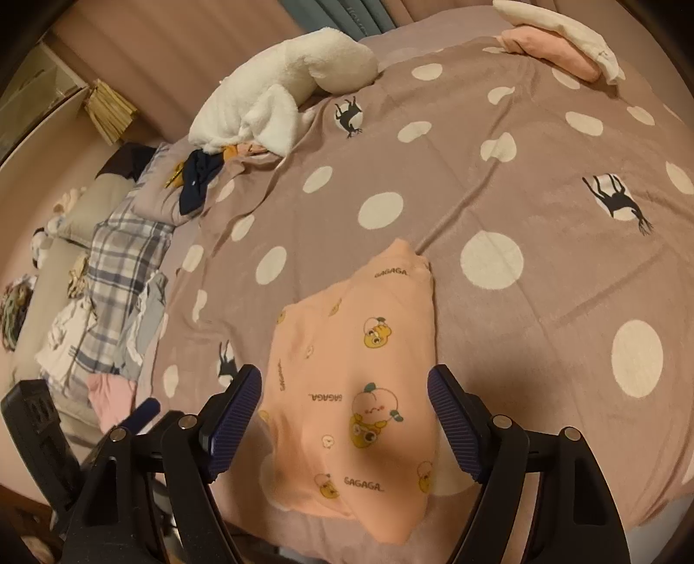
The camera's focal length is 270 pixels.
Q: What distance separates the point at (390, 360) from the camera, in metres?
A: 0.19 metres
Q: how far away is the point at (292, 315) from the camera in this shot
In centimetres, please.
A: 29 centimetres
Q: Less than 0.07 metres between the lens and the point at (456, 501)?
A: no
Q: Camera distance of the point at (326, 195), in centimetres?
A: 42 centimetres
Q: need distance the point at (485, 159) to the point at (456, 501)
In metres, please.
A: 0.37 metres
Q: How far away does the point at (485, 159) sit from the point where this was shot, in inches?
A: 11 inches
